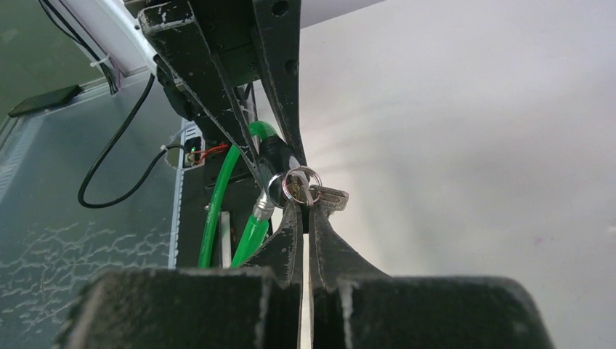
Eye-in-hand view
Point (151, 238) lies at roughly 40.4 cm from the camera.
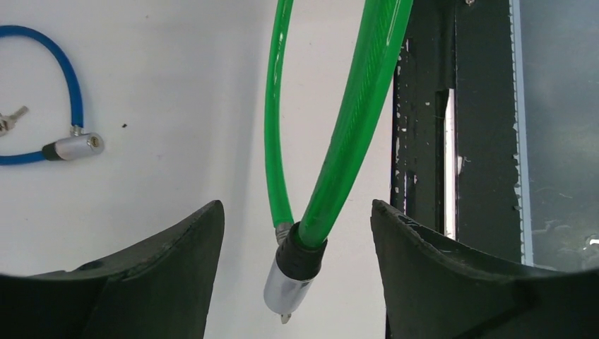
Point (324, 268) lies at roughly 30.6 cm from the camera.
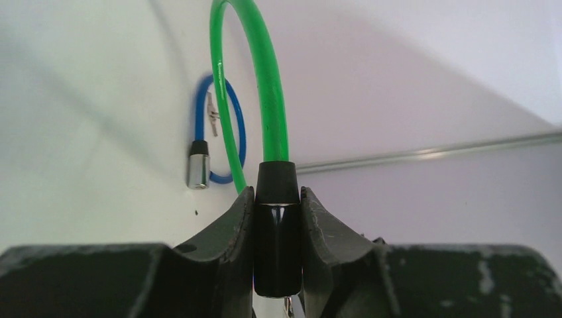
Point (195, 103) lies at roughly 39.7 cm from the camera.
